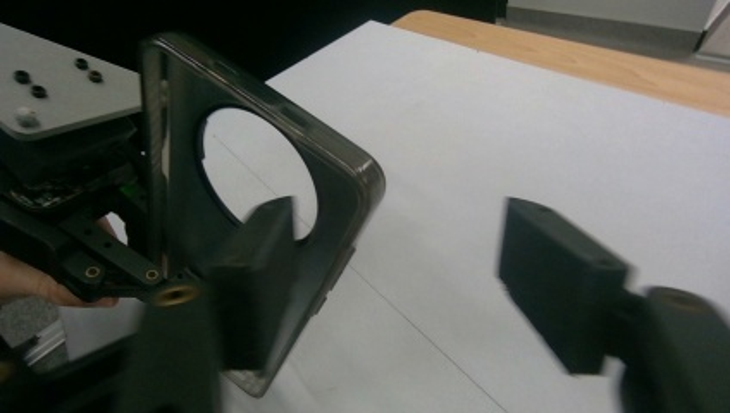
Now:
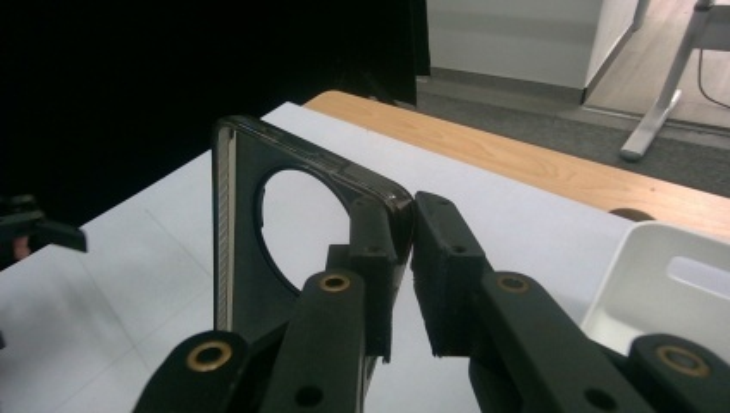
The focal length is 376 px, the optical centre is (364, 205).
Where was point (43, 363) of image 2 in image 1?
hidden
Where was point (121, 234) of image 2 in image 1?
hidden
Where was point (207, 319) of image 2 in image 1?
hidden
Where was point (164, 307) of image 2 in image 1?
hidden
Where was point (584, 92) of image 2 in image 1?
[702, 35]
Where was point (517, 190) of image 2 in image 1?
[711, 125]
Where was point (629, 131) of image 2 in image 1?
out of view
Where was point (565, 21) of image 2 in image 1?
out of view
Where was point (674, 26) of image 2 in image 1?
out of view
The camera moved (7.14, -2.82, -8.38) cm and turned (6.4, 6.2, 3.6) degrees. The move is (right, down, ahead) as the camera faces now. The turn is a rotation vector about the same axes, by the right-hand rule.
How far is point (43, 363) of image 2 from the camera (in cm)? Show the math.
Match in image 1: hidden, so can't triangulate
Depth ≈ 36.0 cm
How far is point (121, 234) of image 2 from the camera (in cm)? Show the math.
Match in image 1: hidden, so can't triangulate
Depth ≈ 48.2 cm
